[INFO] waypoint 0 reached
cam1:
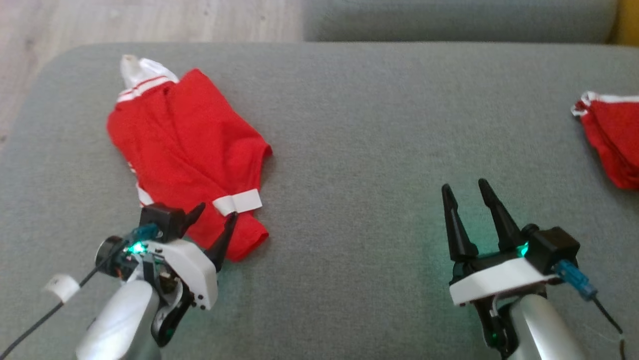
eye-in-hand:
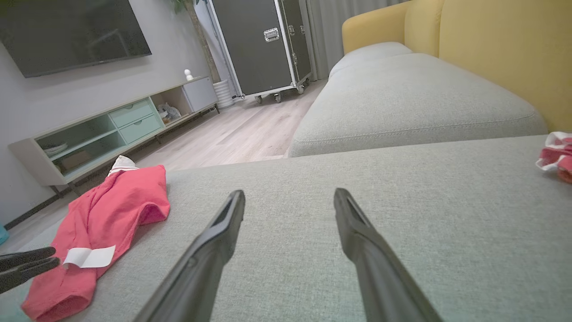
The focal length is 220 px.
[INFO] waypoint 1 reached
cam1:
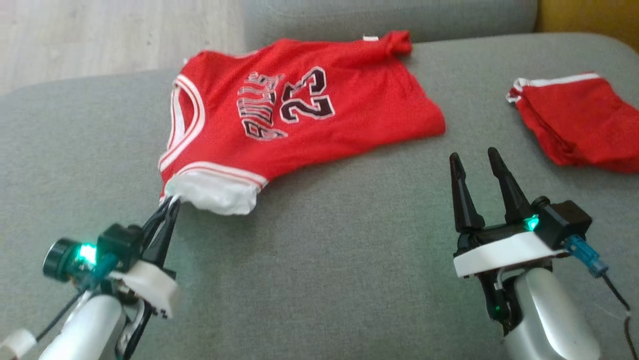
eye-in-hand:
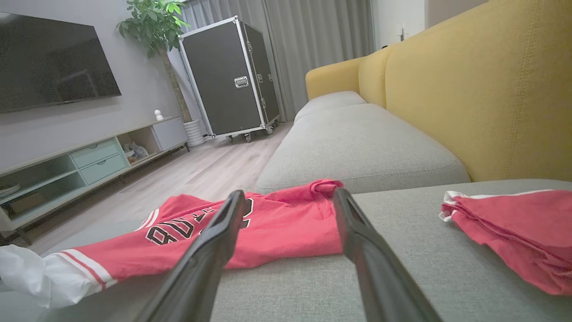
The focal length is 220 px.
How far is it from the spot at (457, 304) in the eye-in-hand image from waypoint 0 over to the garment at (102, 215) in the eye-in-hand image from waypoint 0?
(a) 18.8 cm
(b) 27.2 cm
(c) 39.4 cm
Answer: (c) 39.4 cm
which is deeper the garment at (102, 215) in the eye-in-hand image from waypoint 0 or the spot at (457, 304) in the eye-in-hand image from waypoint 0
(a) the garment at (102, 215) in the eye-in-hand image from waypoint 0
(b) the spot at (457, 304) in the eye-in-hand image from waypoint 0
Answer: (a) the garment at (102, 215) in the eye-in-hand image from waypoint 0
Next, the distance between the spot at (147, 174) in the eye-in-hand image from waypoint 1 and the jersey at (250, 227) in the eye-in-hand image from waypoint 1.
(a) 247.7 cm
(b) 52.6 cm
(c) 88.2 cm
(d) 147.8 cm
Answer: (a) 247.7 cm
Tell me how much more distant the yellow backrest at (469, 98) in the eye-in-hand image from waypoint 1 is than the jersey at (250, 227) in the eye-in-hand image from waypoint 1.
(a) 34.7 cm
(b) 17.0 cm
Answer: (b) 17.0 cm
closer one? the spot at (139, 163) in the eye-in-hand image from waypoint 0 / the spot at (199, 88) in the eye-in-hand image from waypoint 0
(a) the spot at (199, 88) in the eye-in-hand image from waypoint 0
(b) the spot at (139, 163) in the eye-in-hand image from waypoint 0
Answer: (b) the spot at (139, 163) in the eye-in-hand image from waypoint 0
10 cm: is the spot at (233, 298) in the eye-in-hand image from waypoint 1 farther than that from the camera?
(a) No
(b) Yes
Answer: (b) Yes
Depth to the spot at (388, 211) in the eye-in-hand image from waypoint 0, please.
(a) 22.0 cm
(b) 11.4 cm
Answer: (a) 22.0 cm
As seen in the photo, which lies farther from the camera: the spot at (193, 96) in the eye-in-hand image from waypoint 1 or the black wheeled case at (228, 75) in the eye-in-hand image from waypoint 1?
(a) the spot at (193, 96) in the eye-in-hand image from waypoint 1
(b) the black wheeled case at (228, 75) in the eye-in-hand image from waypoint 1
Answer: (a) the spot at (193, 96) in the eye-in-hand image from waypoint 1
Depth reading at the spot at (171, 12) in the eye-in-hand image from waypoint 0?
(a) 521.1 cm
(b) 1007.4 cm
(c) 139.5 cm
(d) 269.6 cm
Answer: (d) 269.6 cm
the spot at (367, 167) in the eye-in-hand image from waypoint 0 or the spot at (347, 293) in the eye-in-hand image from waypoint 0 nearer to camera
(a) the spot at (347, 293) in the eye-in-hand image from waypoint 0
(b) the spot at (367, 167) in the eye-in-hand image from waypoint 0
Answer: (a) the spot at (347, 293) in the eye-in-hand image from waypoint 0
